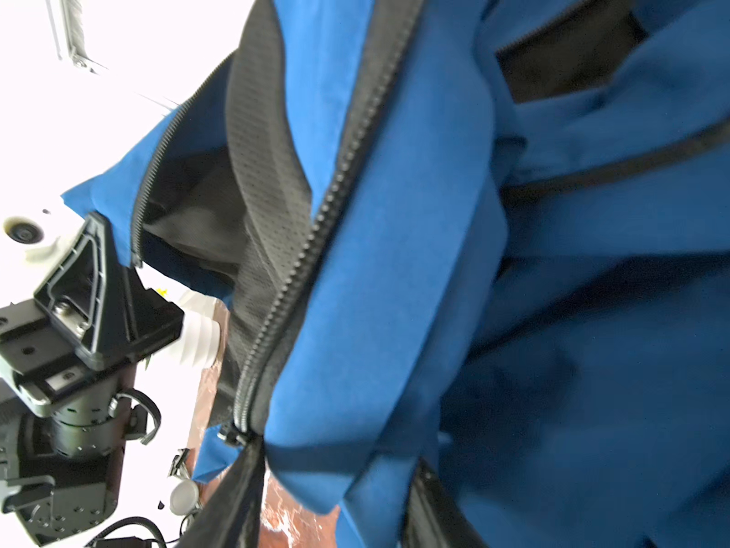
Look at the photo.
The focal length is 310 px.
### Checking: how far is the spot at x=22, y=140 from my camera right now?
The camera is 51.9 cm from the spot at x=22, y=140.

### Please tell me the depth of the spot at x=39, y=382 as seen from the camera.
The spot at x=39, y=382 sits about 15.8 cm away.

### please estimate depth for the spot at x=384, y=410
Roughly 7.6 cm.

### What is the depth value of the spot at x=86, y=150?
58.4 cm.

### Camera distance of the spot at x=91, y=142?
Close to 59.2 cm.

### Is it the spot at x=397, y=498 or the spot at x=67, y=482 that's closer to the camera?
The spot at x=397, y=498 is nearer.

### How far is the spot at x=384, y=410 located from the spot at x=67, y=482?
approx 30.2 cm

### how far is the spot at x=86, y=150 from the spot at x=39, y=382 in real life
Somewhere around 66.1 cm.

